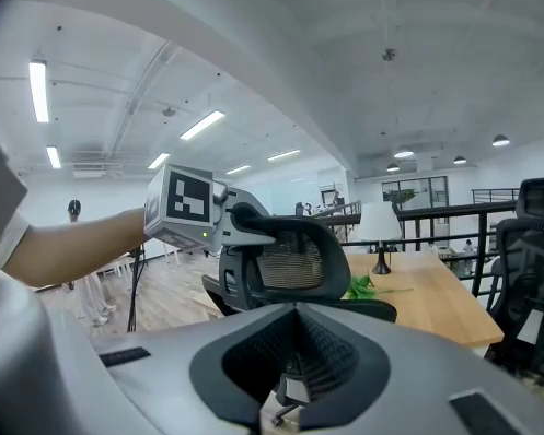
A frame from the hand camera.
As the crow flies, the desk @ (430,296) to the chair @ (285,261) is fifty-nine centimetres.
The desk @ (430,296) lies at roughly forty centimetres from the camera.
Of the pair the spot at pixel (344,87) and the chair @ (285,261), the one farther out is the spot at pixel (344,87).
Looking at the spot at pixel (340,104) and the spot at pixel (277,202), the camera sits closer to the spot at pixel (340,104).
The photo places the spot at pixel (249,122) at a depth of three hundred eighty-eight centimetres.
